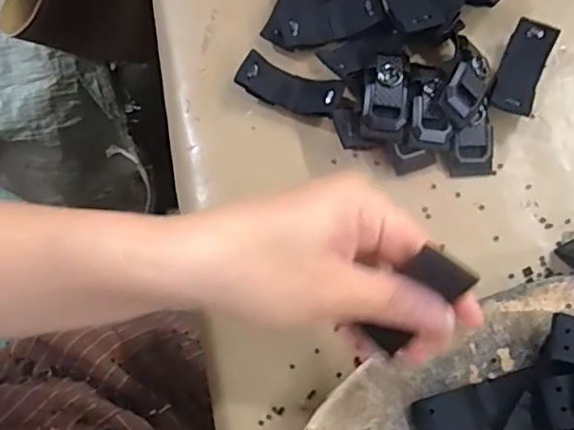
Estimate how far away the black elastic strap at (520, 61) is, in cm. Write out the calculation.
Edge pixels: (538, 22), (505, 113)
Physical size ≈ 6.0 cm
Size in pixels = √((538 - 505)² + (113 - 22)²) = 97 px
Focal length ≈ 570 px
Distance from the camera = focal length × physical size / size in pixels = 570 × 6.0 / 97 = 35.3 cm
